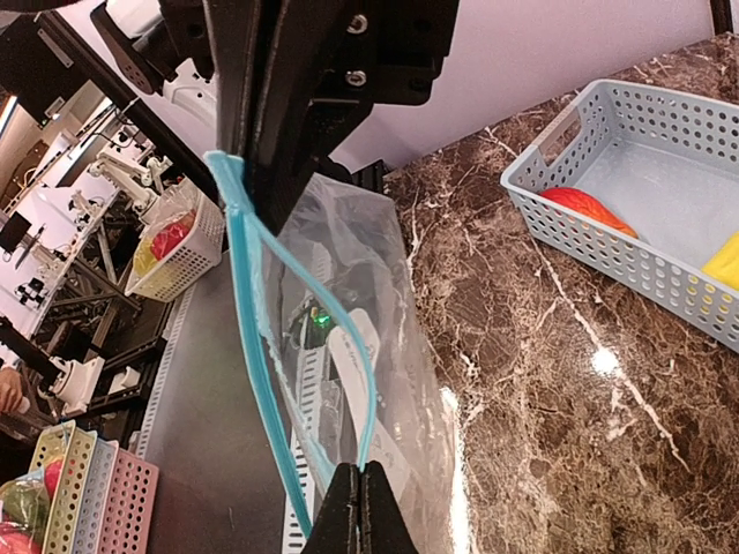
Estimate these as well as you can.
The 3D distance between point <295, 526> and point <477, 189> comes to 455 mm.
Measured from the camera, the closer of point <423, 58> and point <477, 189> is point <423, 58>.
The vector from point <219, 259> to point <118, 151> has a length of 651 mm.
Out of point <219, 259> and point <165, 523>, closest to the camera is point <165, 523>.
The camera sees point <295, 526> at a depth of 340 mm.
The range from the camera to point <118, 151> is 1063 mm.
